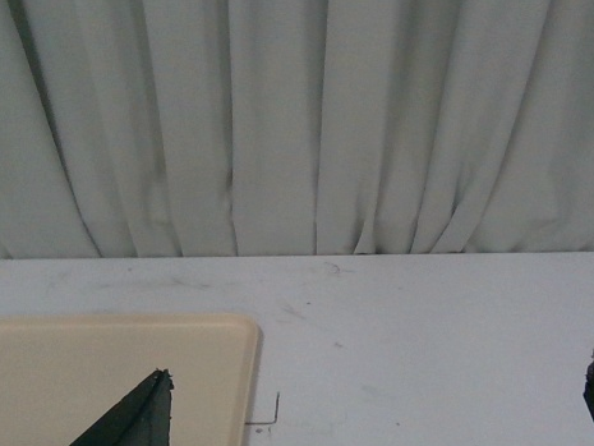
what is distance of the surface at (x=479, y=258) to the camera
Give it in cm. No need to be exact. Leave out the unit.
64
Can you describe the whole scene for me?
A pale surface with scuffs and faint marks fills the lower part of the view, and a grey-white curtain hangs in folds behind it. On the left lies a flat beige object with rounded corners, like a tray or board, with a small dark right-angled line beside it. Dark gripper fingers poke in at the lower left and the right edge.
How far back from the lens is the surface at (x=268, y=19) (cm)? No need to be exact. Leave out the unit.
50
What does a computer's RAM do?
It temporarily holds the data and programs the computer is currently using.
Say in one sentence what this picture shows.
A flat beige object lies on a scuffed white surface in front of a pale grey curtain, with dark gripper tips showing at the lower edges.
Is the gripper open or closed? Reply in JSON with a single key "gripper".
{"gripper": "open"}
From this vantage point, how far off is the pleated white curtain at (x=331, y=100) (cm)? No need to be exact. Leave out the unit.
54
